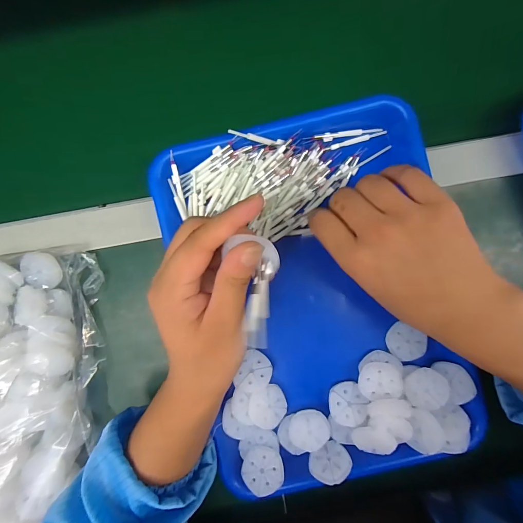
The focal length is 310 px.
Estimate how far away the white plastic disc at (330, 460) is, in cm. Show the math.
Edges: (312, 476), (348, 452)
Physical span ≈ 3.9 cm
Span in the image = √((348 − 312)² + (476 − 452)²) = 43 px
Depth = focal length × physical span ÷ span in the image = 310 × 3.9 ÷ 43 = 28.1 cm
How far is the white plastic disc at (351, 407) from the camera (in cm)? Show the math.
Edges: (349, 381), (349, 427)
Physical span ≈ 4.4 cm
Span in the image = 427 − 381 = 46 px
Depth = focal length × physical span ÷ span in the image = 310 × 4.4 ÷ 46 = 29.7 cm
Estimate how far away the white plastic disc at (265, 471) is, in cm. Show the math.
Edges: (262, 445), (262, 497)
Physical span ≈ 4.8 cm
Span in the image = 497 − 445 = 52 px
Depth = focal length × physical span ÷ span in the image = 310 × 4.8 ÷ 52 = 28.6 cm
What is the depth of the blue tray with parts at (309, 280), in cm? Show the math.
Edges: (278, 120), (367, 476)
Physical span ≈ 34.7 cm
Span in the image = √((367 − 278)² + (476 − 120)²) = 367 px
Depth = focal length × physical span ÷ span in the image = 310 × 34.7 ÷ 367 = 29.3 cm
